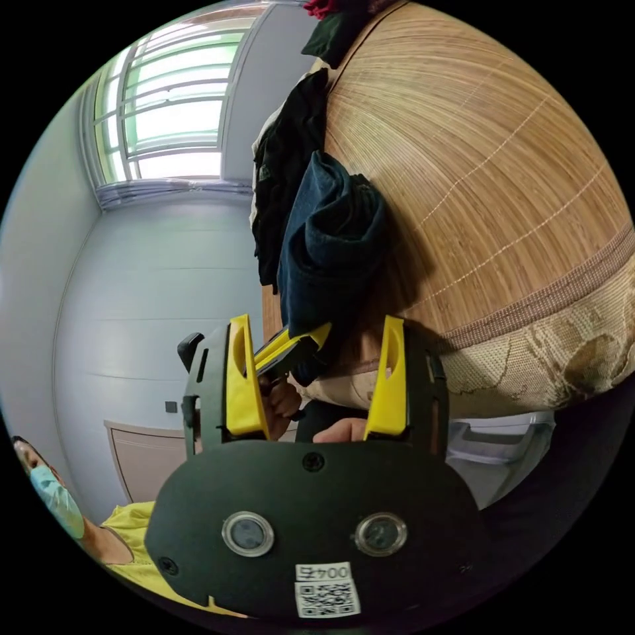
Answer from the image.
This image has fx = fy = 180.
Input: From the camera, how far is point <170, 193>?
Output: 210.5 cm
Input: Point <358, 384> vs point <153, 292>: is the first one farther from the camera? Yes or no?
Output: no
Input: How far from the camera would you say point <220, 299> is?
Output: 207.5 cm
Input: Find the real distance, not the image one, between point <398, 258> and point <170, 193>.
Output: 381.7 cm
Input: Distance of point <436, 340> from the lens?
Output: 16.5 cm
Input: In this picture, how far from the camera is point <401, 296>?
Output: 22.1 cm
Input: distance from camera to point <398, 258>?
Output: 22.4 cm
